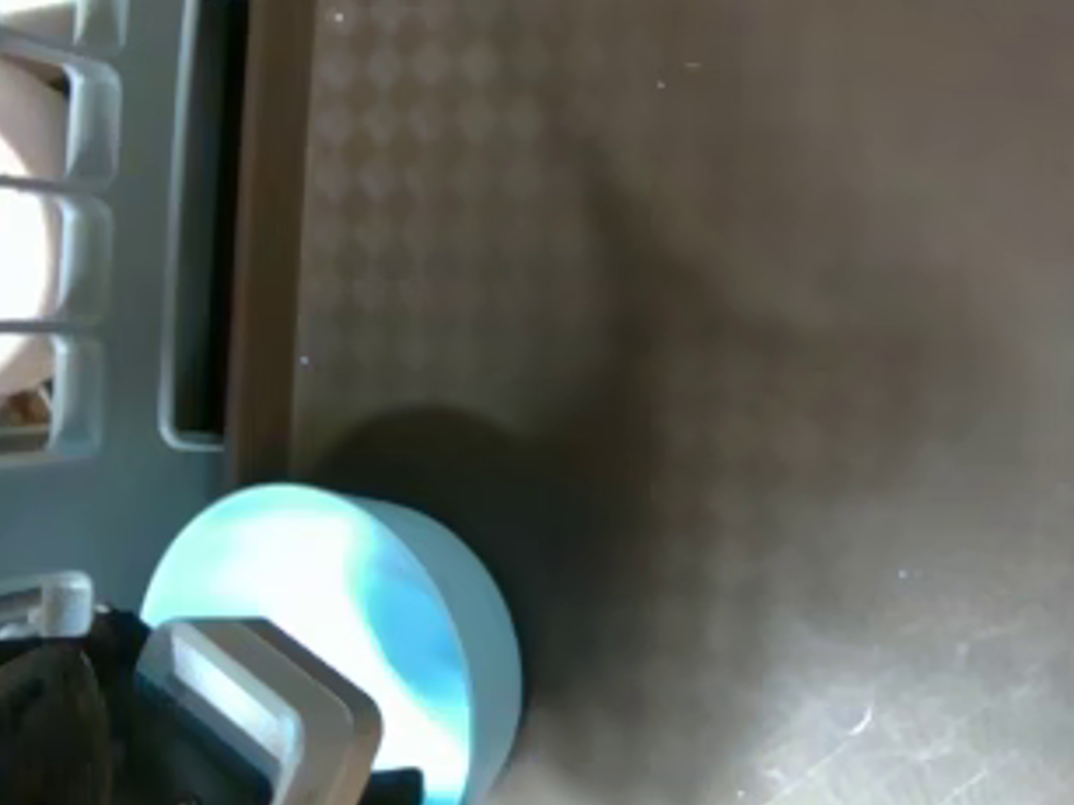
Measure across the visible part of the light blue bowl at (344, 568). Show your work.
True span ≈ 11.0 cm
Edges: (221, 501), (496, 771)
Apparent span = √((496 − 221)² + (771 − 501)²) = 385 px
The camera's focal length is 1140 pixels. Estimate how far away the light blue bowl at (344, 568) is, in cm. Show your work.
Depth = focal length × true span / apparent span = 1140 × 11.0 / 385 = 32.6 cm
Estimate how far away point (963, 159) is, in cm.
28.7
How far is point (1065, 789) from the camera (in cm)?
27.4
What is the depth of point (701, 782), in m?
0.312
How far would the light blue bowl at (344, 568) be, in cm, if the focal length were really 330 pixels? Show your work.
Depth = focal length × true span / apparent span = 330 × 11.0 / 385 = 9.4 cm
